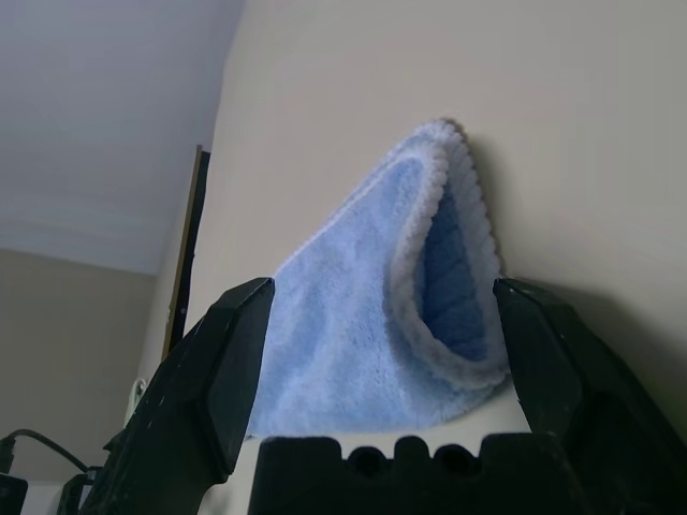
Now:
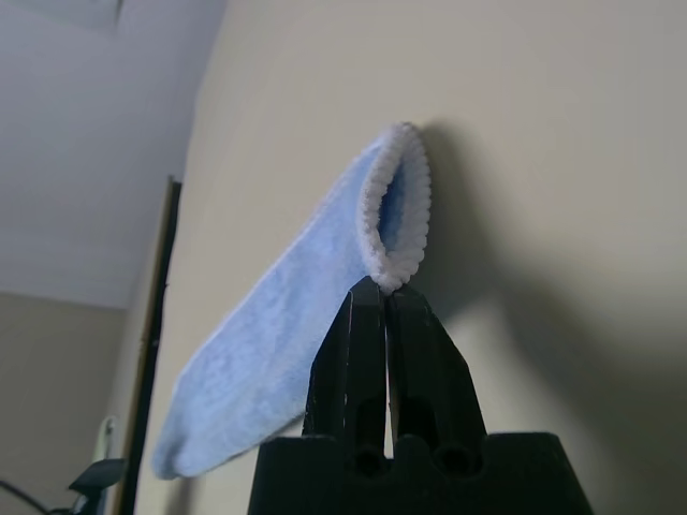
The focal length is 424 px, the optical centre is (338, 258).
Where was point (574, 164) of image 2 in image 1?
[646, 174]
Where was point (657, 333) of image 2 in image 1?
out of view
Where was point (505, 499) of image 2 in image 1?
on the gripper
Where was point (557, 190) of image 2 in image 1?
[622, 203]
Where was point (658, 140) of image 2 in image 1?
out of view
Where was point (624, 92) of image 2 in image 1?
out of view
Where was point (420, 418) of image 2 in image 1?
on the gripper
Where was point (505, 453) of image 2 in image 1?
on the gripper
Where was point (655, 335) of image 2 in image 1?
out of view
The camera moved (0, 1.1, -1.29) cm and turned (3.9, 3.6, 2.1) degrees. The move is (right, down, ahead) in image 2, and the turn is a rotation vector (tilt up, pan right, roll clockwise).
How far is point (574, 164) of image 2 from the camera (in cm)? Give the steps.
In image 1: (646, 174)
Lens distortion: small
Corrected for the turn = (646, 174) rotated by (-3.9, -3.6, -2.1) degrees = (601, 196)
Parallax in y = 196 − 164 = 32 px
Pixels from centre = 196 − 258 = -62 px
Depth = (focal length × move down − pixels from centre × move ahead) / parallax = (424 × 1.1 − (-62) × (-1.29)) / 32 = (466.4 − 79.98) / 32 = 386.42 / 32 = 12.1 cm
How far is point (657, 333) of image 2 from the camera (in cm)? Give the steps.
In image 1: out of view, so can't triangulate
Estimated depth ≈ 9.6 cm
